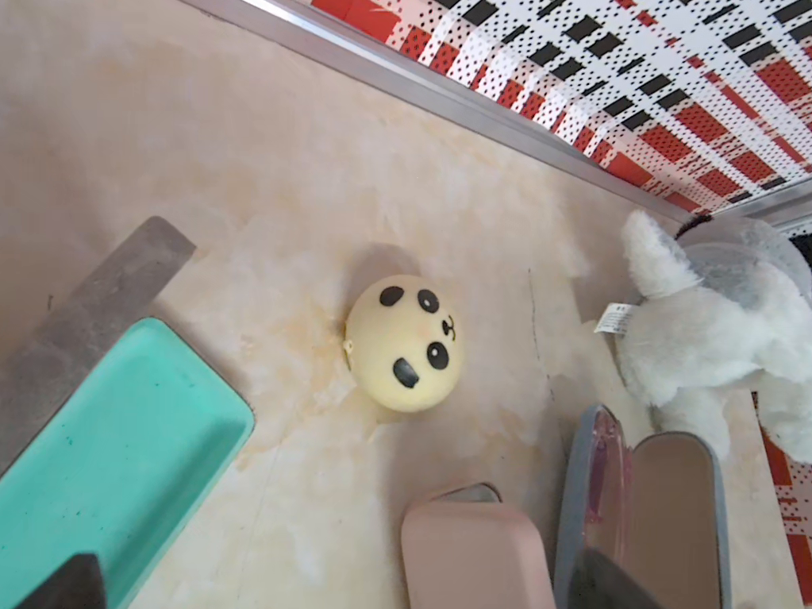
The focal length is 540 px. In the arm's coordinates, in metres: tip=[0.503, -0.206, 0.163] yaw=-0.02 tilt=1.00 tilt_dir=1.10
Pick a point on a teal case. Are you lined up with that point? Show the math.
Teal case: at (74, 490)
Going straight down, the gripper lands at: (123, 545)
Gap right in the picture ≈ -0.019 m
Gap up in the picture ≈ 0.018 m
Picture right, in the arm's axes = (cos(yaw), sin(yaw)) = (cos(-0.02), sin(-0.02)) = (1.000, -0.020)
Picture up, in the arm's axes = (-sin(yaw), cos(yaw)) = (0.020, 1.000)
Move = gap right · picture right + gap up · picture up = -0.019 · (1.000, -0.020) + 0.018 · (0.020, 1.000) = (-0.019, 0.018) m
Goal = tip + move = (0.503, -0.206) + (-0.019, 0.018) = (0.484, -0.188) m
Distance to move = √((-0.019)² + 0.018²) = 0.026 m
Lined up (within 0.02 m)? 0.026 ≥ 0.02, so no
